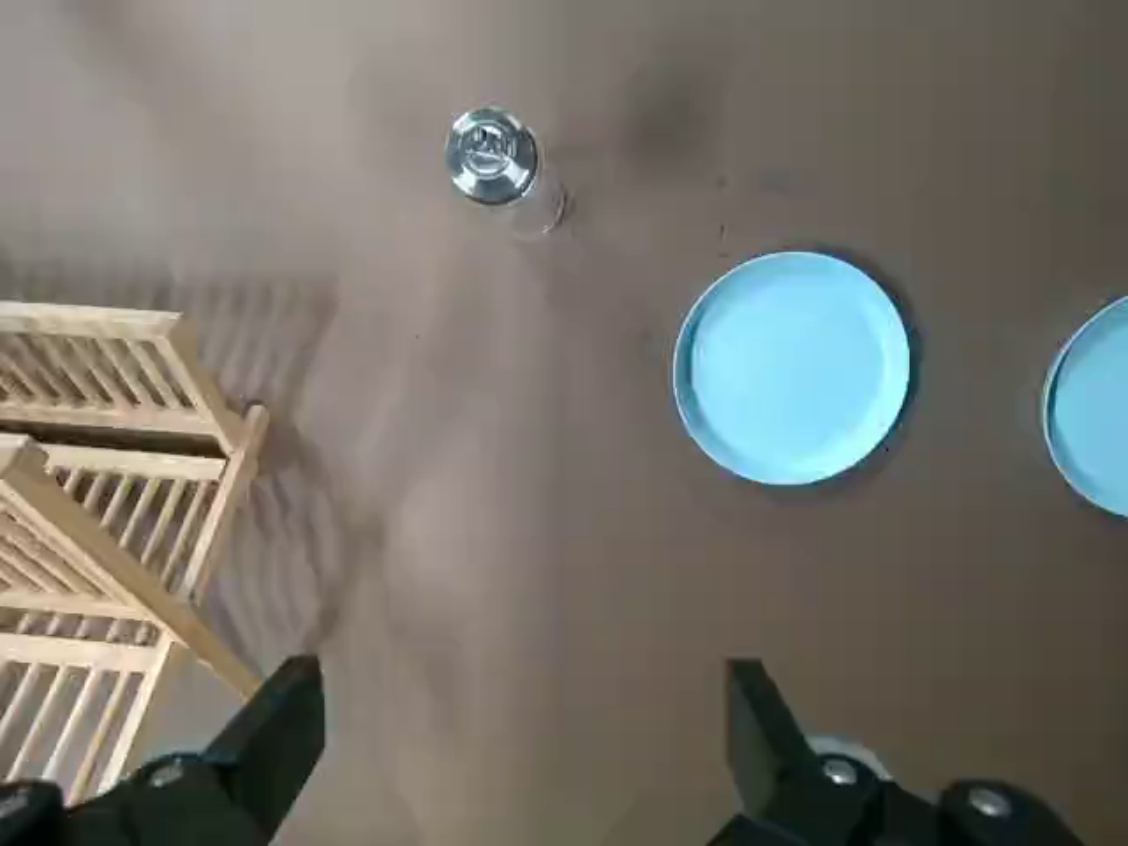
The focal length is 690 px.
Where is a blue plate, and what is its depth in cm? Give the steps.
Location: (794, 348)
Edges: (674, 368), (908, 368)
Size in the image = 908 - 674 = 234 px
Physical size ≈ 18.6 cm
Distance from the camera = focal length · physical size / size in the image = 690 · 18.6 / 234 = 54.8 cm
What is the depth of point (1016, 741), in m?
0.59
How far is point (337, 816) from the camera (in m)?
0.65
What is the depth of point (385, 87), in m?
0.54
